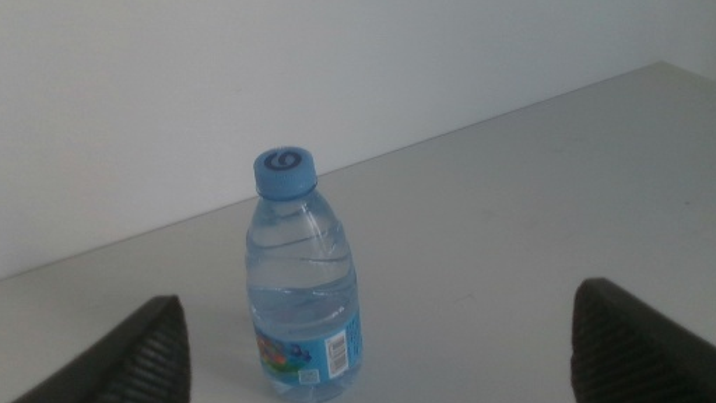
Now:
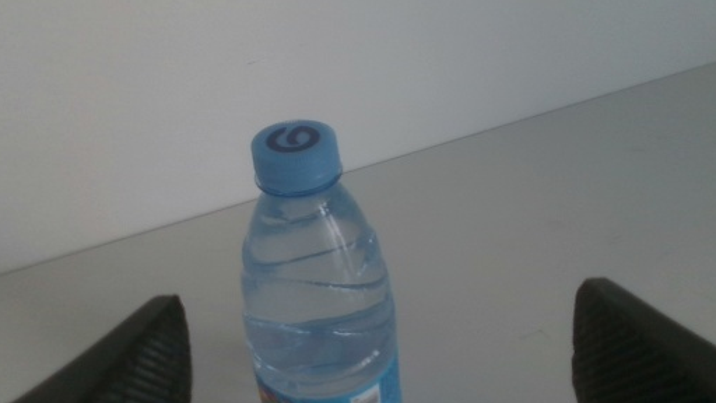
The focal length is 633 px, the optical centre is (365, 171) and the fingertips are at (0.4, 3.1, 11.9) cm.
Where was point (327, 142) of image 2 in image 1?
[307, 162]
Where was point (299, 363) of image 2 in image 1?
[288, 315]
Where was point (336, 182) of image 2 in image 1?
[313, 189]
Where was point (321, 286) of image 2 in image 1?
[303, 260]
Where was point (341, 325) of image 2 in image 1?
[318, 287]
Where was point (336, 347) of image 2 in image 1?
[314, 304]
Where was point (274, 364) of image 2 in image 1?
[269, 317]
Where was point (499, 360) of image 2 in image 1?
[439, 316]
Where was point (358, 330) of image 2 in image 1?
[330, 291]
